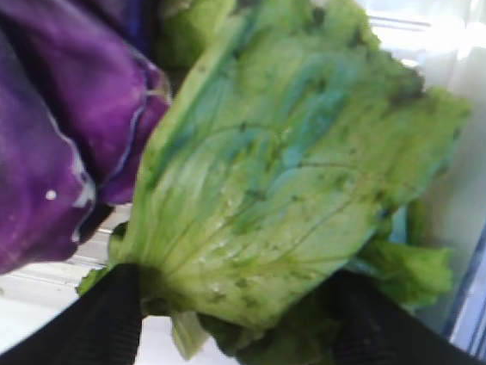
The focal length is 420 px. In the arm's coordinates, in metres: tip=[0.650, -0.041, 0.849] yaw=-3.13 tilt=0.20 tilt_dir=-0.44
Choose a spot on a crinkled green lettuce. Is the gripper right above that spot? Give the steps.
Crinkled green lettuce: at (302, 159)
Spot straight below the gripper: (234, 297)
Error right in the picture ≈ 0.017 m
Error up in the picture ≈ 0.044 m
Picture right, in the arm's axes = (cos(yaw), sin(yaw)) = (cos(-3.13), sin(-3.13)) = (-1.000, -0.012)
Picture up, in the arm's axes = (-sin(yaw), cos(yaw)) = (0.012, -1.000)
Move = error right × picture right + error up × picture up = 0.017 × (-1.000, -0.012) + 0.044 × (0.012, -1.000) = (-0.016, -0.044) m
New position = tip + move = (0.650, -0.041) + (-0.016, -0.044) = (0.634, -0.085) m
Length of the move = √((-0.016)² + (-0.044)²) = 0.047 m
Lined up (within 0.02 m)? 0.047 ≥ 0.02, so no
